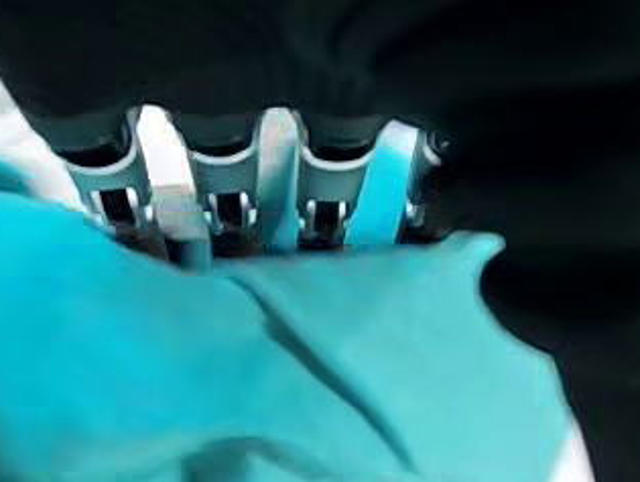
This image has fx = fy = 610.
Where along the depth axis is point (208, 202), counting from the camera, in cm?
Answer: 14.0 centimeters
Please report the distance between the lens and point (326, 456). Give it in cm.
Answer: 14.0 centimeters
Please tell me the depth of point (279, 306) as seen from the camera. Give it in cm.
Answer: 13.9 centimeters
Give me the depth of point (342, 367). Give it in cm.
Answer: 13.9 centimeters
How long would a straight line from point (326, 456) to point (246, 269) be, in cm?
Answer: 4.8 centimeters
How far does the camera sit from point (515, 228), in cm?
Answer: 8.2 centimeters
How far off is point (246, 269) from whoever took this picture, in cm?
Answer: 14.1 centimeters
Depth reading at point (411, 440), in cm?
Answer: 14.3 centimeters
